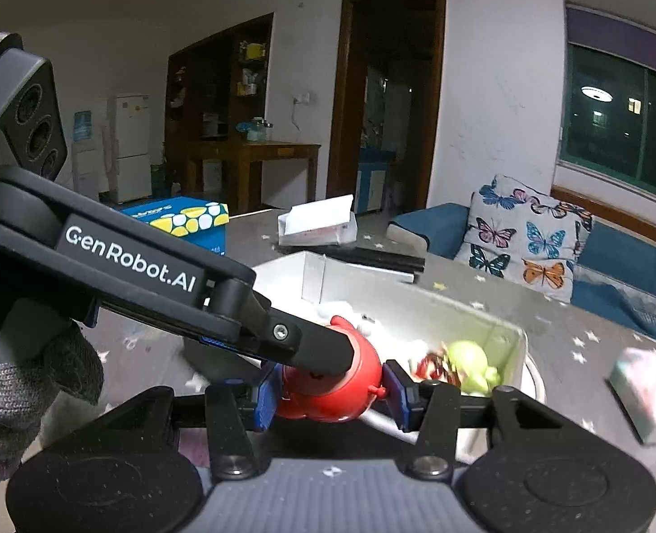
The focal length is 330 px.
Is distance camera to the spot at (434, 75) smaller than 1000 mm? Reply YES or NO.
=> NO.
depth of the red toy at (332, 398)
I need it in millimetres.
=> Approximately 123 mm.
What's the depth of the blue-yellow carton at (184, 217) in this frame? I need it in millimetres.
=> Approximately 479 mm.
Okay, the spot at (505, 440) versus the spot at (219, 390): which one's closer to the camera?
=> The spot at (505, 440).
camera distance: the spot at (144, 57) less than the spot at (439, 419)? Reply YES or NO.
=> NO.
How far is the spot at (211, 122) from me, looking through this camera? I need it in millimetres.
=> Approximately 3853 mm.
Report the depth value at the spot at (183, 38). I need it in millimetres.
=> Approximately 3404 mm.
